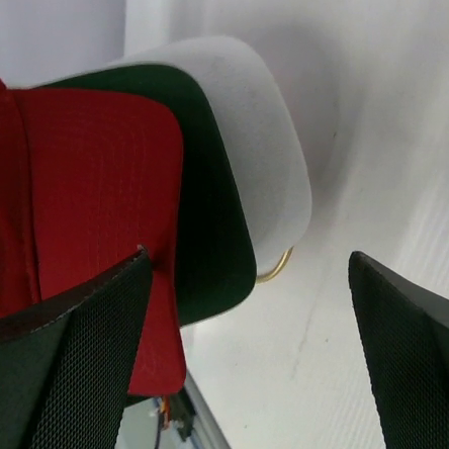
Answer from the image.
1. To withdraw sideways from the dark green brim at (x=210, y=165), should the gripper move to the left or to the right?
Right.
2. Is the white brim at (x=266, y=137) located within 1.1 centimetres of the gripper's pointing line? Reply YES or NO.
NO.
3. Would a 5.6 centimetres advance of the gripper leave its fingertips short of the spot where they're even with the white brim at (x=266, y=137)? Reply YES or NO.
YES.
